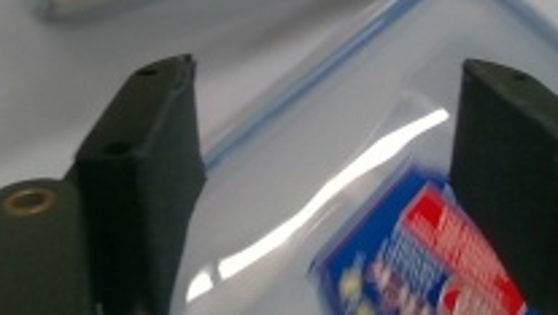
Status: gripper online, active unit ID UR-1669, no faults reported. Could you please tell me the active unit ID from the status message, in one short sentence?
The active unit ID is UR-1669.
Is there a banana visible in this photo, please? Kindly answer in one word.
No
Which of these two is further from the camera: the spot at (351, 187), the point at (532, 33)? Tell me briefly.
I'd go with the point at (532, 33).
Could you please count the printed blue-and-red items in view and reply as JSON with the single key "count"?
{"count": 1}
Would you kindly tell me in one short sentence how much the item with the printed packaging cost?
I'm sorry, but the photo doesn't show what it cost.
